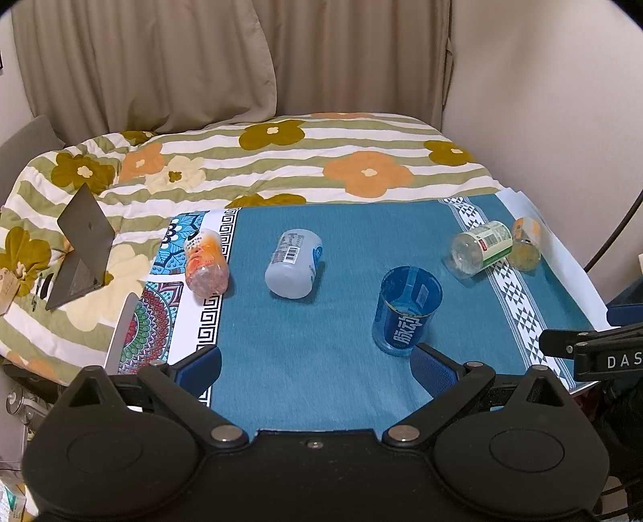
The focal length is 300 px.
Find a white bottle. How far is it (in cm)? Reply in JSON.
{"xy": [291, 272], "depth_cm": 35.3}
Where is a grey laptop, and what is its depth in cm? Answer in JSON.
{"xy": [83, 223], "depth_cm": 61.5}
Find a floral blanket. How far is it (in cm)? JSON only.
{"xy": [144, 178], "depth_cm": 98.6}
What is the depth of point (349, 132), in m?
1.111
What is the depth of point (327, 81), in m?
1.288
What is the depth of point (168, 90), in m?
1.146
